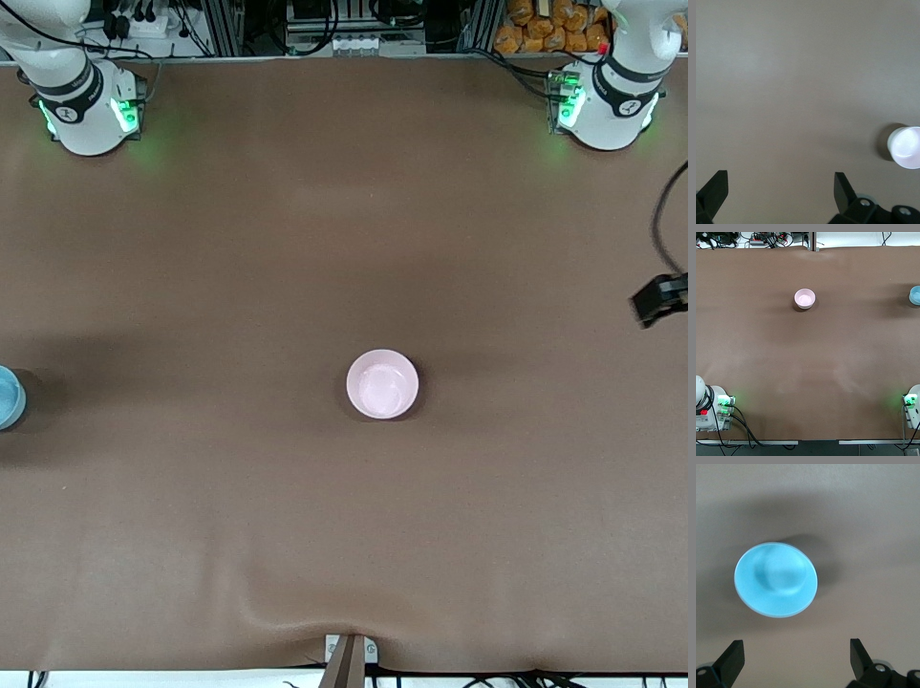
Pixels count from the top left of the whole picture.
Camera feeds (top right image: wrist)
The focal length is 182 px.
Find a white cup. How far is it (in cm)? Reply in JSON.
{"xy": [913, 147], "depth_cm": 52.2}
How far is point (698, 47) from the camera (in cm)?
53.0
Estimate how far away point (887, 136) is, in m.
0.534
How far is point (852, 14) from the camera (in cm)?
48.9
